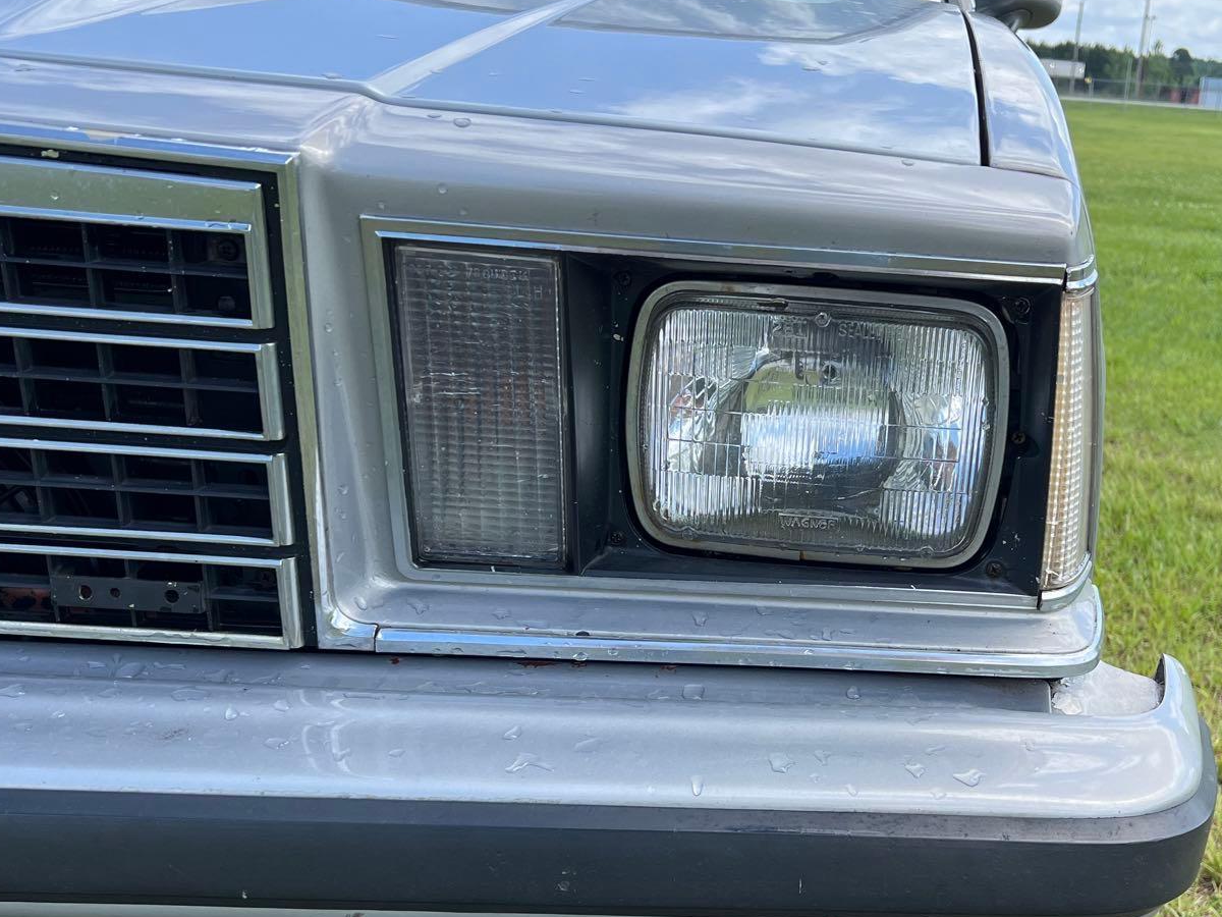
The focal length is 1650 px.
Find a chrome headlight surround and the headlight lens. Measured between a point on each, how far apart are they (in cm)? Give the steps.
Chrome headlight surround: at (796, 390), depth ≈ 85.8 cm
Headlight lens: at (817, 425), depth ≈ 86.5 cm
Offset across the image ≈ 2.0 cm
Depth offset = 86.5 − 85.8 = 0.7 cm
Total distance = √(offset across the image² + depth offset²) = √(2.0² + 0.7²) = 2.1 cm
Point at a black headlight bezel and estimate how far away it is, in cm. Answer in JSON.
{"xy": [609, 441], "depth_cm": 86.8}
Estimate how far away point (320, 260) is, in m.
0.79
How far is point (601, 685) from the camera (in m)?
0.84
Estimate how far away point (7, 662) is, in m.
0.83
